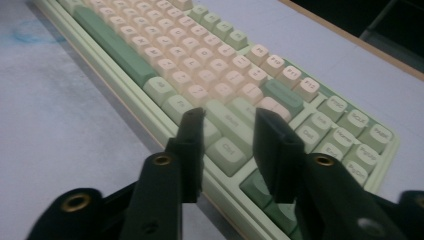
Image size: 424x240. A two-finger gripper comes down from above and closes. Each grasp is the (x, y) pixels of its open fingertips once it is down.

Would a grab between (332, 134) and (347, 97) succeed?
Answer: Yes

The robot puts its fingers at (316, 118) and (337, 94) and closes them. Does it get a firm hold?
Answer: Yes

